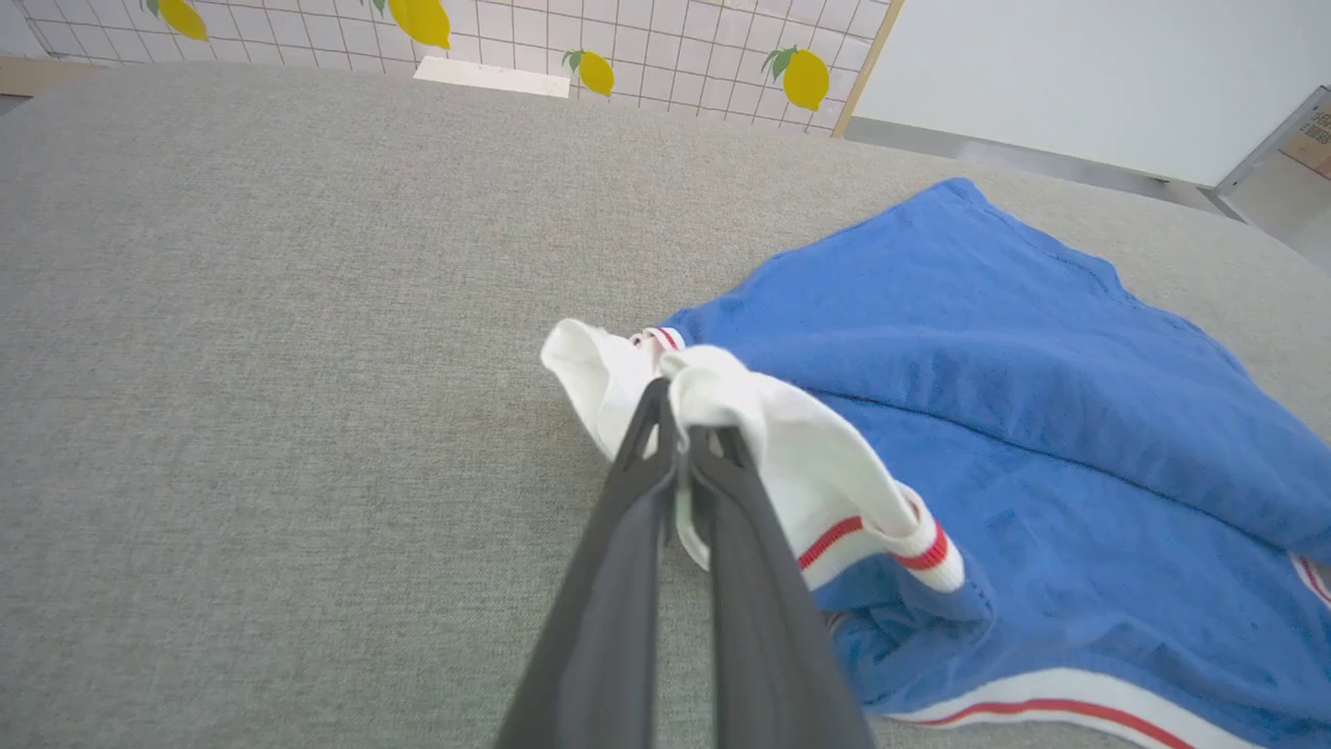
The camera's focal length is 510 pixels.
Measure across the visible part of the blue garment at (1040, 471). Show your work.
Physical size ≈ 25.2 cm
Endpoints: (899, 205), (1160, 697)
Size in pixels = √((1160 − 899)² + (697 − 205)²) = 557 px
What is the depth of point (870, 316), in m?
0.236
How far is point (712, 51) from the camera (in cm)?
77.4
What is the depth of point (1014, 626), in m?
0.153
